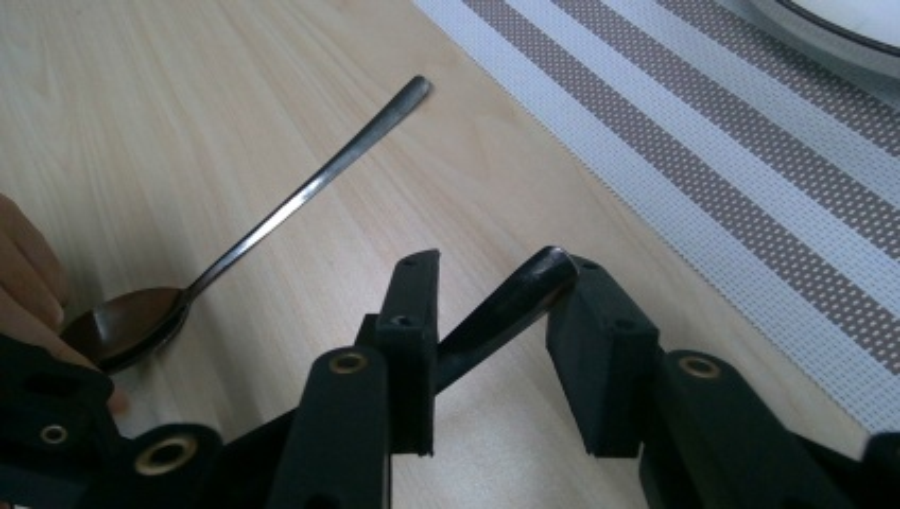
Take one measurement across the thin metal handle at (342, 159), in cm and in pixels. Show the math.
True span ≈ 13.7 cm
Opposite edges: (188, 302), (428, 80)
Span in pixels = sqrt((428 - 188)^2 + (302 - 80)^2) = 327 px
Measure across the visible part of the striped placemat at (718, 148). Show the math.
True span ≈ 7.1 cm
Opposite edges: (649, 222), (806, 57)
Span in pixels = sqrt((806 - 649)^2 + (222 - 57)^2) = 228 px
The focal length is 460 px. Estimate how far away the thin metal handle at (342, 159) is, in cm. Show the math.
Depth = focal length * true span / span in pixels = 460 * 13.7 / 327 = 19.3 cm
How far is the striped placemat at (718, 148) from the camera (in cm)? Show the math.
Depth = focal length * true span / span in pixels = 460 * 7.1 / 228 = 14.3 cm
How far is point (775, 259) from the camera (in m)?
0.130
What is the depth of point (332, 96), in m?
0.203
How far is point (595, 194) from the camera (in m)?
0.152
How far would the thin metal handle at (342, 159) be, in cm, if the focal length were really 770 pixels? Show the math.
Depth = focal length * true span / span in pixels = 770 * 13.7 / 327 = 32.3 cm
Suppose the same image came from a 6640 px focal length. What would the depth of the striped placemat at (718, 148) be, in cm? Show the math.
Depth = focal length * true span / span in pixels = 6640 * 7.1 / 228 = 206.8 cm
